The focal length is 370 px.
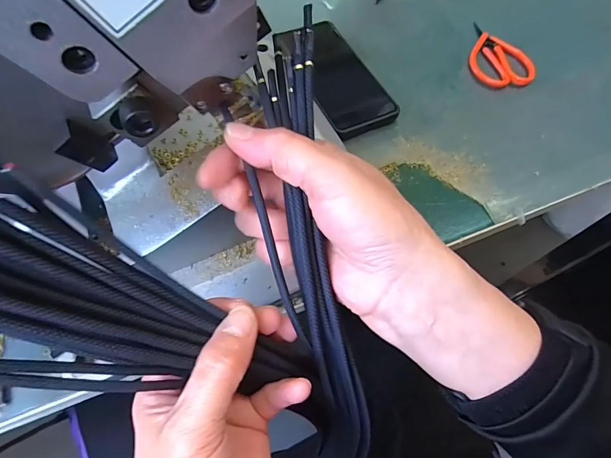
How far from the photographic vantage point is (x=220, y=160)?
0.165 metres

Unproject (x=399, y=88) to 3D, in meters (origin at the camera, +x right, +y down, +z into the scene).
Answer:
(0.104, -0.156, 0.411)

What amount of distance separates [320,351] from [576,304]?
1.762 feet

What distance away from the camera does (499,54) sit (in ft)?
1.451

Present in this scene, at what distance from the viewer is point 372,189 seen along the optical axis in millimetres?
156

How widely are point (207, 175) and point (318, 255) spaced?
0.206ft

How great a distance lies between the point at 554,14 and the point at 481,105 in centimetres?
18.8

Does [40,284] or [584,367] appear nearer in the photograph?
[40,284]

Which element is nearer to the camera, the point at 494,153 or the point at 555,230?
the point at 494,153

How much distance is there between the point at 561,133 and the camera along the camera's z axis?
39.1 cm

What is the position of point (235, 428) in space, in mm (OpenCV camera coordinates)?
(-35, 99, 184)

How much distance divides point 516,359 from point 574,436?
5.2 centimetres

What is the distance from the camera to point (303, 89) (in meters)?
0.174

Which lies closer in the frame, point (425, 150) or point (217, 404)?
point (217, 404)

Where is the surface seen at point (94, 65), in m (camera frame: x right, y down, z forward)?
(-0.074, -0.057, 0.129)

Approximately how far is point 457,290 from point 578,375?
0.254ft

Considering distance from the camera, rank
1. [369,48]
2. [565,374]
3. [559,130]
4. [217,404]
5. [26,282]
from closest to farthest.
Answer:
[26,282], [217,404], [565,374], [559,130], [369,48]

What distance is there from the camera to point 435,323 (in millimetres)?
171

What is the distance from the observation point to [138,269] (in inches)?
5.82

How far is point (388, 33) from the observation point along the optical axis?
0.461 metres

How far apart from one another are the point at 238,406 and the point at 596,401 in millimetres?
175

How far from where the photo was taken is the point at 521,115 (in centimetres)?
40.8

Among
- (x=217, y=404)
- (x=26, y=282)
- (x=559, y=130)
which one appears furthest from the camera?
(x=559, y=130)
